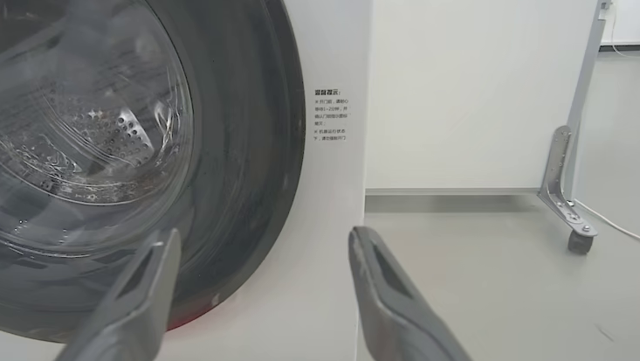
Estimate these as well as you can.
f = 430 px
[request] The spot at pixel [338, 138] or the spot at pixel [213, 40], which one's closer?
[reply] spot at pixel [213, 40]
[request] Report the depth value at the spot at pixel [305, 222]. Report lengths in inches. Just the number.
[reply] 16.0
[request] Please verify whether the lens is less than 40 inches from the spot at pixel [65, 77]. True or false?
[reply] true
